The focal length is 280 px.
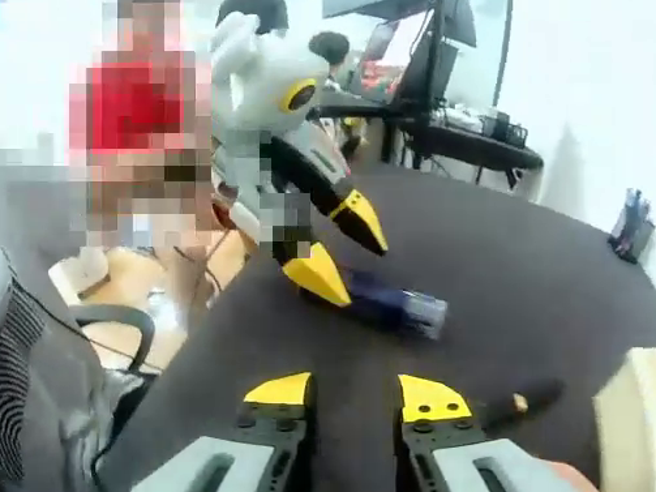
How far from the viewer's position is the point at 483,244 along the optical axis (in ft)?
1.042

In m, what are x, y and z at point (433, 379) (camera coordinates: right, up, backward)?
(0.075, -0.097, -0.173)

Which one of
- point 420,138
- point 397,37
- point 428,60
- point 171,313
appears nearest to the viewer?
point 397,37

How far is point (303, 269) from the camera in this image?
174mm

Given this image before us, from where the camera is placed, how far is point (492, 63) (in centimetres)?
156.4

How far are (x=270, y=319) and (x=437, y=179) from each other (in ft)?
1.408

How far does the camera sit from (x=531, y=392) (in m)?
0.147

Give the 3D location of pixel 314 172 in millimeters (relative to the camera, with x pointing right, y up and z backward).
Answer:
(-10, 54, -201)

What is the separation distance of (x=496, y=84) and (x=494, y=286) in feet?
7.470

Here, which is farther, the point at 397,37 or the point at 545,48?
the point at 545,48

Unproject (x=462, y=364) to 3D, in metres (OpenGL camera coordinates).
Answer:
(0.102, -0.093, -0.181)

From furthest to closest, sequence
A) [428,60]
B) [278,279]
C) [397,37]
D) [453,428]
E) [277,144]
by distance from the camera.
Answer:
[428,60]
[397,37]
[278,279]
[277,144]
[453,428]

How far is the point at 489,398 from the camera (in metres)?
0.153

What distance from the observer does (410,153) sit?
104.5cm

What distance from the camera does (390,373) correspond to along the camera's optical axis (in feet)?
0.584

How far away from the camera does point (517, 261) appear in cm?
29.0

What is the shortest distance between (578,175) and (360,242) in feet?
3.023

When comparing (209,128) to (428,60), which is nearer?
(209,128)

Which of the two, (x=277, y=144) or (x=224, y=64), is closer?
(x=224, y=64)

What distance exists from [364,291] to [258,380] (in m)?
0.104

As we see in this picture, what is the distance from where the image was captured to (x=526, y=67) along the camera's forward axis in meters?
1.093

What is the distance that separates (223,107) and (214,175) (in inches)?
1.78

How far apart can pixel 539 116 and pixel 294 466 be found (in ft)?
5.057
